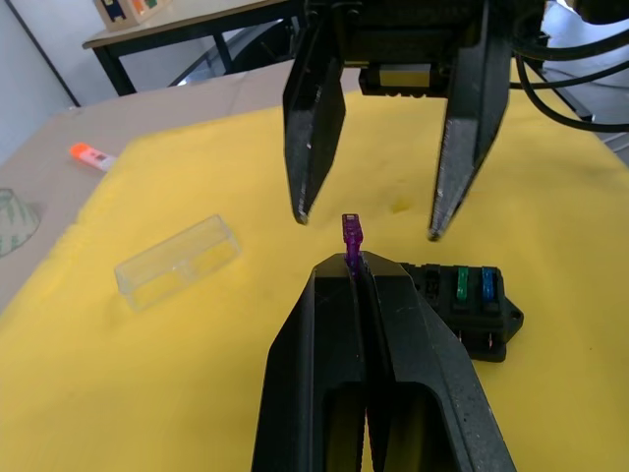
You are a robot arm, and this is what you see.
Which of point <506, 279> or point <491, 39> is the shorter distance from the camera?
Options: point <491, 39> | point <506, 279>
point <491, 39>

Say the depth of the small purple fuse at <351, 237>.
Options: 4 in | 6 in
4 in

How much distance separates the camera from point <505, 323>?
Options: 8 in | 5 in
8 in

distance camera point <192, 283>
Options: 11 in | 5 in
11 in

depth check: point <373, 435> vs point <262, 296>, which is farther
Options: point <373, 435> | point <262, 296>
point <262, 296>

